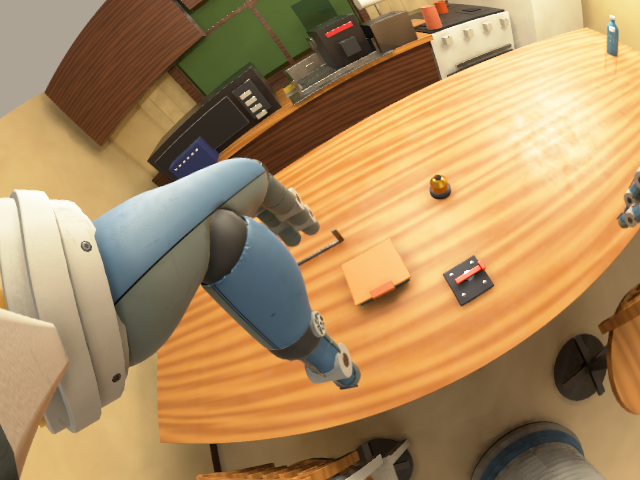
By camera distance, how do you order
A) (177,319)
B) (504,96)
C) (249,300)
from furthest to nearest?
(504,96) > (249,300) > (177,319)

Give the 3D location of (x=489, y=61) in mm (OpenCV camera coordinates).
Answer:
(751, -791, 752)

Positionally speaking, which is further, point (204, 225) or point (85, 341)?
point (204, 225)

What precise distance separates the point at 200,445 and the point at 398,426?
145.8 cm

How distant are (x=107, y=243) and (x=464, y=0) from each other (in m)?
3.014

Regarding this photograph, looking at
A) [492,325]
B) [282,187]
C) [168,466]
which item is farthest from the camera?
[168,466]

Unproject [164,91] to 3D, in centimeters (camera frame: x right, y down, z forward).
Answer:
(-145.6, -139.1, 178.8)

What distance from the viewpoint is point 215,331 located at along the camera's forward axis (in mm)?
716

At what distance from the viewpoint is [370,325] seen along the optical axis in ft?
1.653

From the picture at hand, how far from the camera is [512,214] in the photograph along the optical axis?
1.486ft

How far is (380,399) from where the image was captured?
1.345ft

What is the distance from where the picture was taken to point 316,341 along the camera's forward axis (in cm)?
14.7

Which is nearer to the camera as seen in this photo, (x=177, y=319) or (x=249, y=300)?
(x=177, y=319)

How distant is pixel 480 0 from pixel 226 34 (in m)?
2.266

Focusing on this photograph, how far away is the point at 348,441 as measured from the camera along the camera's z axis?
1.132 m

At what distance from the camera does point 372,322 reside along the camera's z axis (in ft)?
1.658

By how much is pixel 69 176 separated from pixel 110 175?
0.493 meters

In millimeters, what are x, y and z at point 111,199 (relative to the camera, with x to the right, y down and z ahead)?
(-1901, -369, 1755)

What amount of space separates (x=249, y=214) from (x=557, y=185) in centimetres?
67.4

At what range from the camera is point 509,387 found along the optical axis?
884 mm

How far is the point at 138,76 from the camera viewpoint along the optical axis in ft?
4.420

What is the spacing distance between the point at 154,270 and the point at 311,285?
0.573 metres

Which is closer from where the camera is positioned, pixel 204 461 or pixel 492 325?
pixel 492 325
